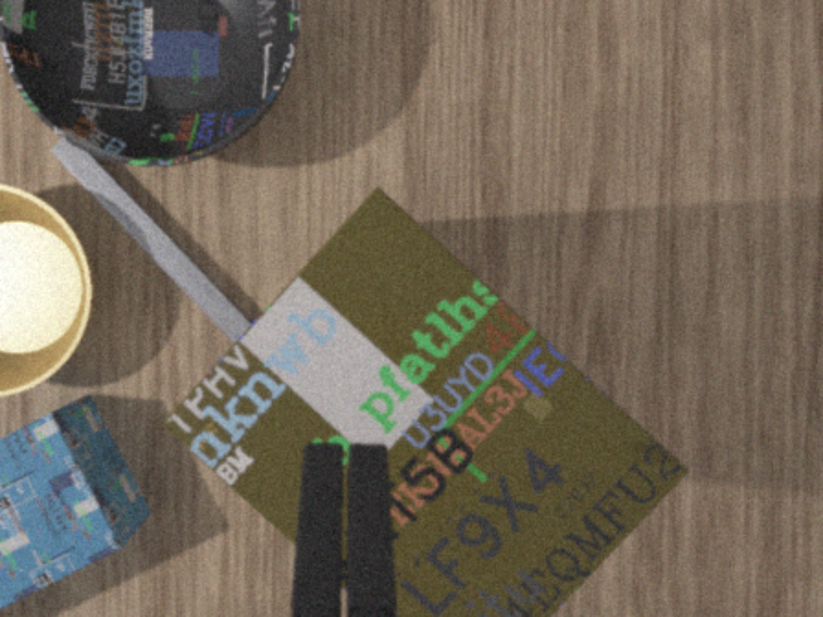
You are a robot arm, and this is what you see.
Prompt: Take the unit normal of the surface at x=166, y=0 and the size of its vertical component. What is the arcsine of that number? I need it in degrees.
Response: 90

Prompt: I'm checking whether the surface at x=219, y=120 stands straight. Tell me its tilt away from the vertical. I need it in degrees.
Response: 52

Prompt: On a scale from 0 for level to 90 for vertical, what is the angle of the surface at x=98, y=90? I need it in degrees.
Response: 37

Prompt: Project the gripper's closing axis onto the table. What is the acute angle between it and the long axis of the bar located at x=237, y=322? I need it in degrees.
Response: 46

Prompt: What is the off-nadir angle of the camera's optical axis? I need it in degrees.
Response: 7

